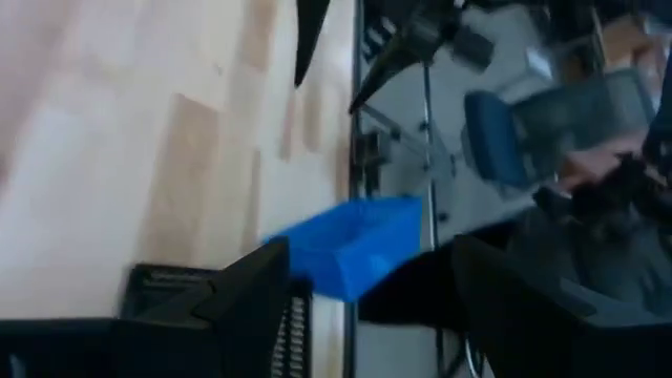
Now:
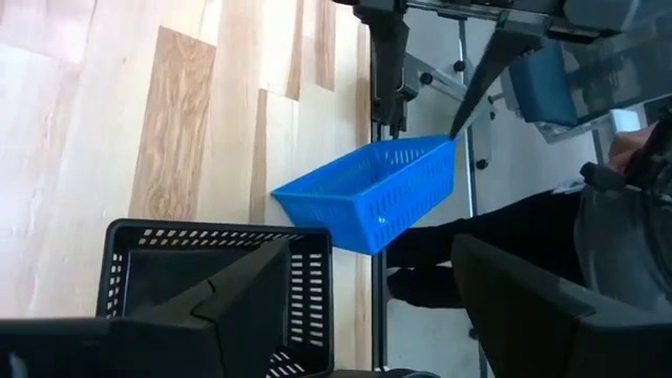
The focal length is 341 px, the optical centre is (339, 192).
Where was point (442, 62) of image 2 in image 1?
[409, 121]
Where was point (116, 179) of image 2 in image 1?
[126, 225]
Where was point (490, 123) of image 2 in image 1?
[452, 180]
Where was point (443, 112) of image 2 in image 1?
[410, 168]
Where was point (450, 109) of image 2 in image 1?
[416, 165]
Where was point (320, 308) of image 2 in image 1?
[301, 350]
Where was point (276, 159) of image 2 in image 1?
[267, 211]
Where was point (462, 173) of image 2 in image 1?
[426, 224]
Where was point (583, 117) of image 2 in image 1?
[532, 180]
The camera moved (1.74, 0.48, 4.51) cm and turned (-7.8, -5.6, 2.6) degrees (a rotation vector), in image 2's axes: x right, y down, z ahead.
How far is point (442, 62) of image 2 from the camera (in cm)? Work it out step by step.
Match in image 1: (409, 121)
Lens distortion: small
Corrected for the turn = (409, 121) rotated by (7.8, 5.6, -2.6) degrees = (444, 64)
Disparity in x = 444 - 442 = 2 px, too small to triangulate
Depth by eye ~ 184.0 cm
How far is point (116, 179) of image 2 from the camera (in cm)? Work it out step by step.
Match in image 1: (126, 225)
Lens distortion: small
Corrected for the turn = (126, 225) rotated by (7.8, 5.6, -2.6) degrees = (171, 186)
Disparity in x = 171 - 116 = 55 px
Pixels from centre = 171 - 339 = -168 px
Depth = (focal length * move right - pixels from centre * move ahead) / disparity = (341 * 1.74 - (-168) * 4.51) / 55 = (593.34 - (-757.68)) / 55 = 1351.02 / 55 = 24.6 cm
